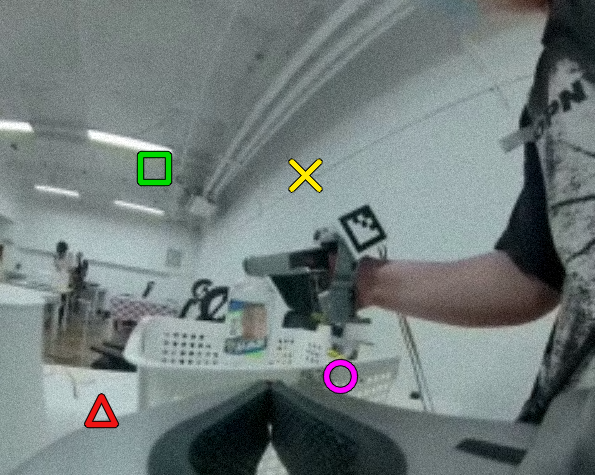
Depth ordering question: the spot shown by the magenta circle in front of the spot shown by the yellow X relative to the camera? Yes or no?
Yes
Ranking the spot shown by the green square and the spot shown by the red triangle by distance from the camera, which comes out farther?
The spot shown by the green square
